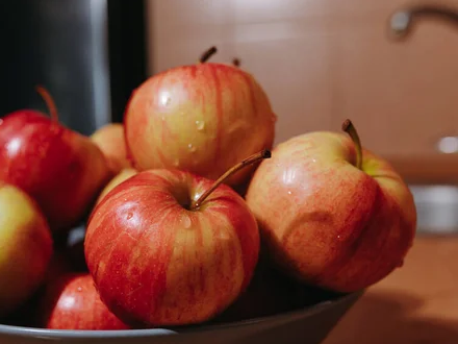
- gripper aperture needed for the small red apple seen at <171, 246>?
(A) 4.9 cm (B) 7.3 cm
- (B) 7.3 cm
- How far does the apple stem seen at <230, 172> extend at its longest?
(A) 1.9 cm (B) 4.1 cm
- (B) 4.1 cm
